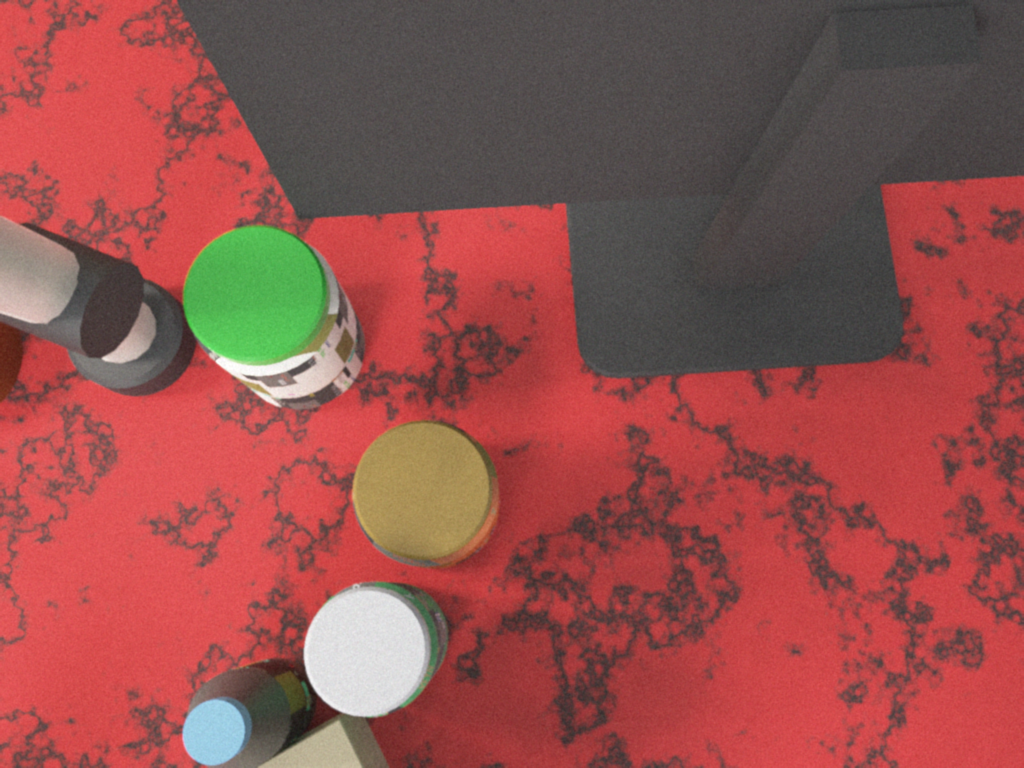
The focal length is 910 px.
Query: Is the monitor located at column 646, row 131 at a shallower depth than the spot at column 59, row 12? (yes/no)
Result: yes
Query: Is the jar located at column 426, row 494 at a shallower depth than the spot at column 708, row 278? (yes/no)
Result: yes
Query: Is the bottle located at column 249, row 713 at a shallower depth than the spot at column 293, row 648? (yes/no)
Result: yes
Query: Is the spot at column 501, row 24 at a shallower depth than the spot at column 661, row 290? (yes/no)
Result: yes
Query: Is the spot at column 210, row 337 at a shallower depth than the spot at column 589, row 248? (yes/no)
Result: yes
